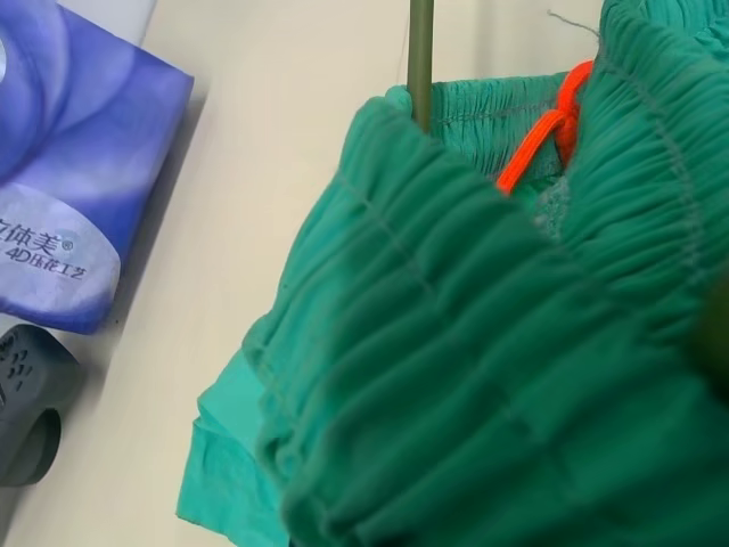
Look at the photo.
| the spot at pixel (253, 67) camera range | 39.4 cm |
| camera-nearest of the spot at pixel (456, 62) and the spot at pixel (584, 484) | the spot at pixel (584, 484) |
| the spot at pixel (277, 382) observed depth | 10.1 cm |
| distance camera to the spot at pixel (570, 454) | 6.7 cm |
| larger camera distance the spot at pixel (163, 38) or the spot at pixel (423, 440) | the spot at pixel (163, 38) |
